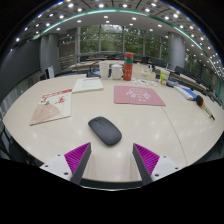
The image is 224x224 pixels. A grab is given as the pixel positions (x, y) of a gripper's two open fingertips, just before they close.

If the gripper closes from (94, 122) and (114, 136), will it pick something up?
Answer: No

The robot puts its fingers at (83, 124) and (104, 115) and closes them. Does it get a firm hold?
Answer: No

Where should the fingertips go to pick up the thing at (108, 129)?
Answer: [[93, 137], [115, 124]]

